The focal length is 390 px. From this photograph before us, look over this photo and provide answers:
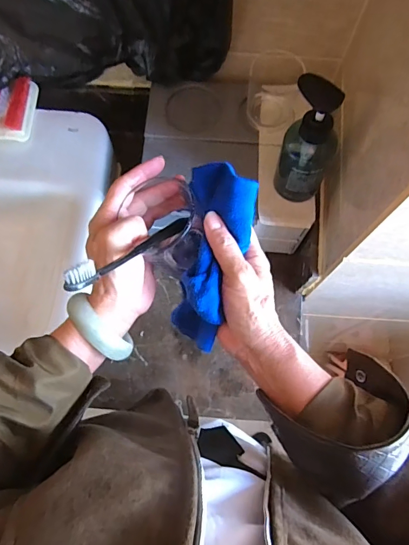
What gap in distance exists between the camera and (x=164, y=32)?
0.49 m

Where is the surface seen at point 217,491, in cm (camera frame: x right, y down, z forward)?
(0.9, 14.6, 25.9)

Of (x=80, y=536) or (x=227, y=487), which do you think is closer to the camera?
(x=80, y=536)

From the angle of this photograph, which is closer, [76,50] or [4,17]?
[4,17]

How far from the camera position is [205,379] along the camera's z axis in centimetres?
59.3

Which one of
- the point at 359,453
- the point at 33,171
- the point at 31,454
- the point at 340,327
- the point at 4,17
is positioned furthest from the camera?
the point at 340,327

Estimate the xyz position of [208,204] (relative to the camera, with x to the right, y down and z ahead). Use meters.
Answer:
(0.003, -0.060, 0.338)

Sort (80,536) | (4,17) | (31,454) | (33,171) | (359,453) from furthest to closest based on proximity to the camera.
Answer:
(33,171)
(4,17)
(31,454)
(359,453)
(80,536)

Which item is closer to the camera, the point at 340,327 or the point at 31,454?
the point at 31,454

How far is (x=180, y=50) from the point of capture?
1.728 feet

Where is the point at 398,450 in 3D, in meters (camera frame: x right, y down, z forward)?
(0.126, 0.116, 0.253)

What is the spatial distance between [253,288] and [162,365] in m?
0.33

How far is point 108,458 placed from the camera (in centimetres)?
25.4

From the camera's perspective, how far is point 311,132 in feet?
1.46

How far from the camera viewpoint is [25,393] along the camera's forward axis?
29.9 centimetres

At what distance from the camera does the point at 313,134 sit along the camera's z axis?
44.4 cm

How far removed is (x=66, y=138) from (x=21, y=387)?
1.367 feet

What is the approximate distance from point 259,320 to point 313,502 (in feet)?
0.44

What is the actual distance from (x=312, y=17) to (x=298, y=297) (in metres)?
0.39

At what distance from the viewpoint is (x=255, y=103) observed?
1.881 ft

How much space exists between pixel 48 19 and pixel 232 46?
0.24 meters

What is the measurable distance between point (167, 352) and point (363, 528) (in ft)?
1.24

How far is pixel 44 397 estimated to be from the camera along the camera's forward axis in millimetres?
304
